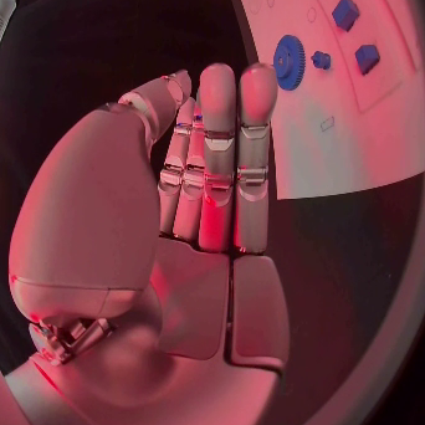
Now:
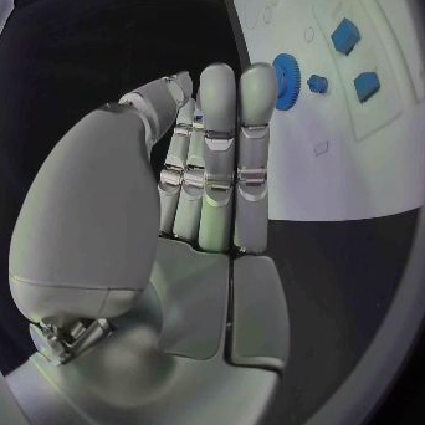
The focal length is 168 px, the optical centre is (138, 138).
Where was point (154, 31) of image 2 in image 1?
[158, 22]
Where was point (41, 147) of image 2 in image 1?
[48, 141]
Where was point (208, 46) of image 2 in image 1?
[212, 35]
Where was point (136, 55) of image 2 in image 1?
[140, 46]
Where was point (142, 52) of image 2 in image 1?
[146, 43]
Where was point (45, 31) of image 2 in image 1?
[48, 28]
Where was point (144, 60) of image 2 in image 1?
[149, 51]
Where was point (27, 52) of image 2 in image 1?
[31, 50]
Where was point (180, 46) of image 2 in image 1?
[185, 36]
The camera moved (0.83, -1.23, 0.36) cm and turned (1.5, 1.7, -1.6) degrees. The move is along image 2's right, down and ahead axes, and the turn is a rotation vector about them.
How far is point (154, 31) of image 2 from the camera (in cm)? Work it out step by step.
Match in image 1: (158, 22)
Lens distortion: too large to triangulate
Depth ≈ 66.6 cm
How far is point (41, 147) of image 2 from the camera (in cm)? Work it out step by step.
Match in image 1: (48, 141)
Lens distortion: too large to triangulate
Depth ≈ 66.7 cm
